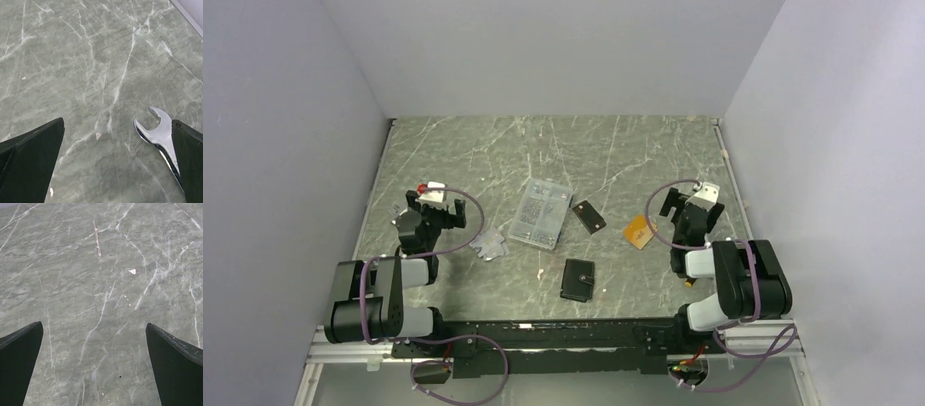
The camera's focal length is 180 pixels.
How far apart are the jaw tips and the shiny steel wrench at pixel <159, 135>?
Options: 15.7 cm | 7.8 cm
7.8 cm
